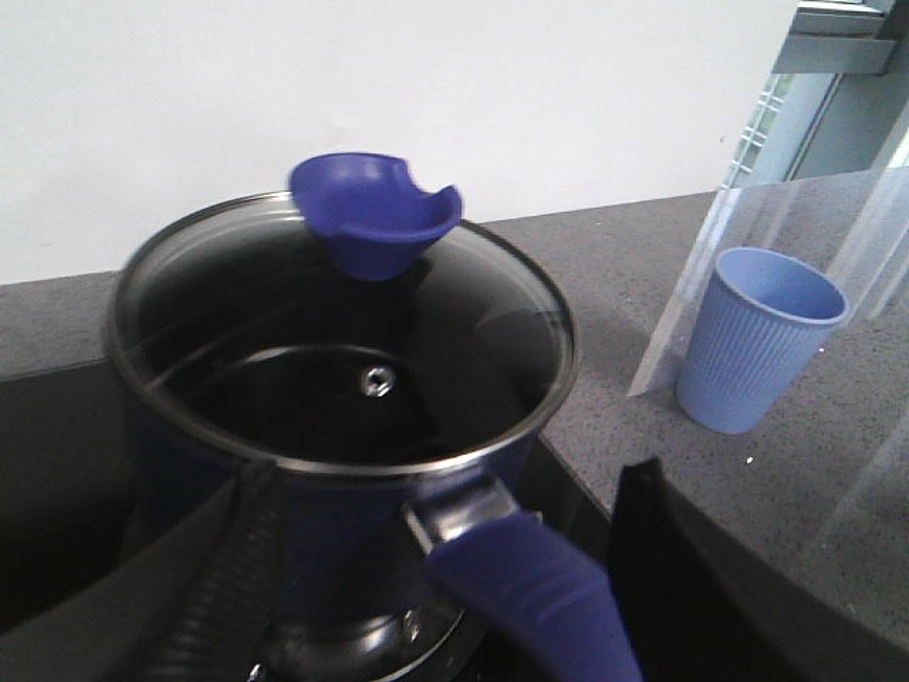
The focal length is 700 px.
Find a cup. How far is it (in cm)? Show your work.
Position in the image: (733, 363)
Opposite edges: (683, 407), (801, 263)
Size in pixels = √((801 - 683)² + (407 - 263)²) = 186 px
Actual size ≈ 11.8 cm
Depth = focal length · actual size / size in pixels = 700 · 11.8 / 186 = 44.4 cm
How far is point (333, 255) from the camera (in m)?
0.258
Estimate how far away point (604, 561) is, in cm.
35.1
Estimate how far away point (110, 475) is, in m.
0.353
